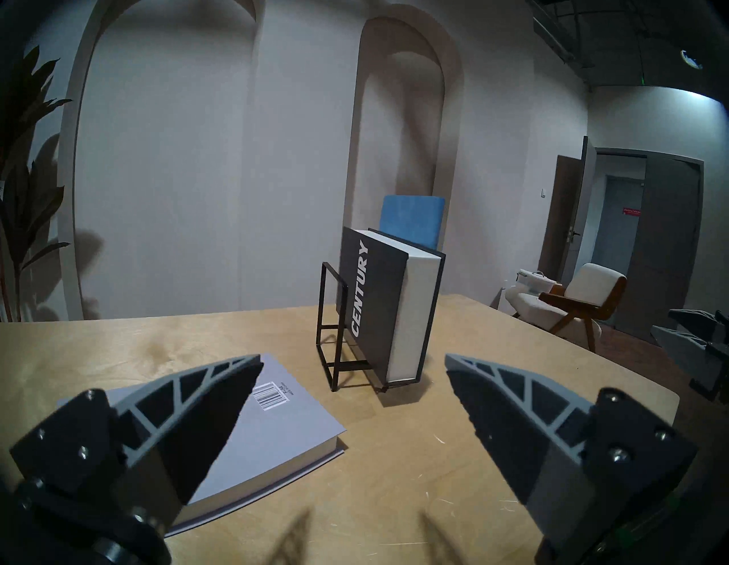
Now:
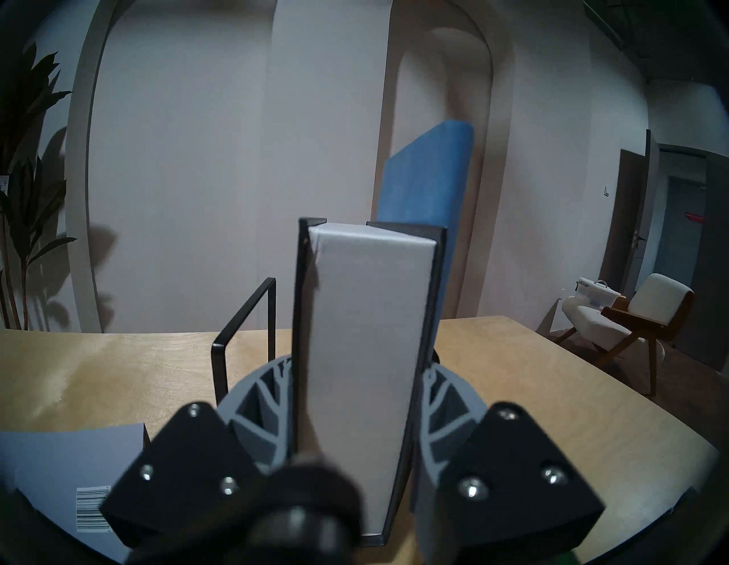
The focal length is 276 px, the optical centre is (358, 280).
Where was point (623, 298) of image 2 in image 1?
[559, 285]
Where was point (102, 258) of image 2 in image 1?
[87, 263]
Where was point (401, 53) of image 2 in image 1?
[366, 75]
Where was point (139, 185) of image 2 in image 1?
[125, 192]
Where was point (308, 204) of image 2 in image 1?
[289, 210]
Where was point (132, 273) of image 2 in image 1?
[117, 278]
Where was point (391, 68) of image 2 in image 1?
[357, 88]
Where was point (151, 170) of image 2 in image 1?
[137, 178]
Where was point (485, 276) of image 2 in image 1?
hidden
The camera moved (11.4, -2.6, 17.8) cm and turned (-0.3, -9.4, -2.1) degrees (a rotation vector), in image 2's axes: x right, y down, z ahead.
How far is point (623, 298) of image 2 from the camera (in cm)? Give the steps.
Same point in image 1: (559, 285)
Lens distortion: too large to triangulate
Estimated depth ≈ 176.6 cm
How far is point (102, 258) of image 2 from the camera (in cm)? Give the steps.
Same point in image 1: (87, 263)
Lens distortion: too large to triangulate
Estimated depth ≈ 110.5 cm
